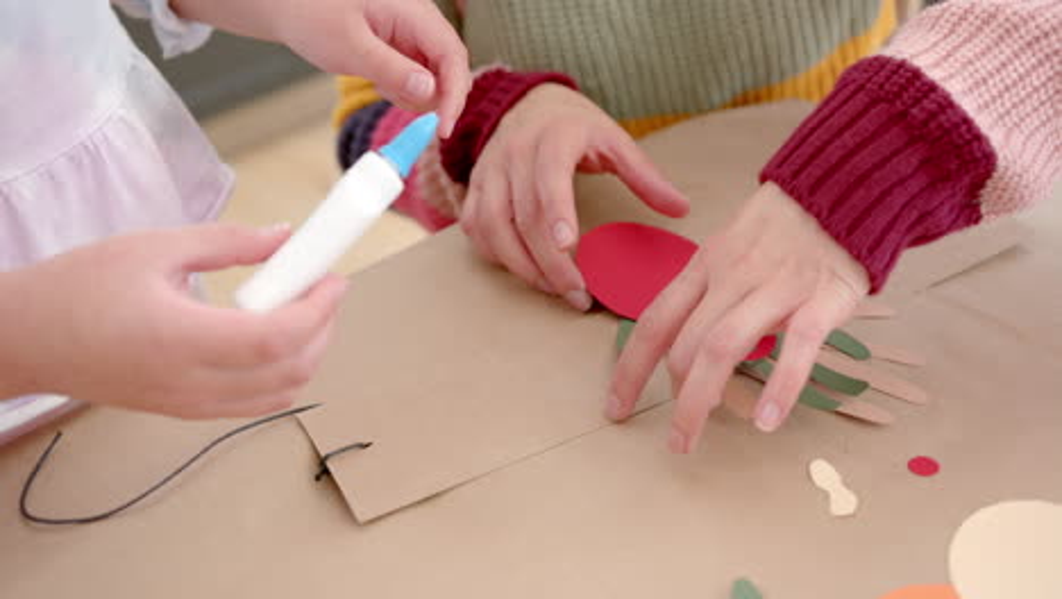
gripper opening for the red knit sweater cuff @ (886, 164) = 10.7 centimeters
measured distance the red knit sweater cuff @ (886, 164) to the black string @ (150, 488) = 38.0 centimeters
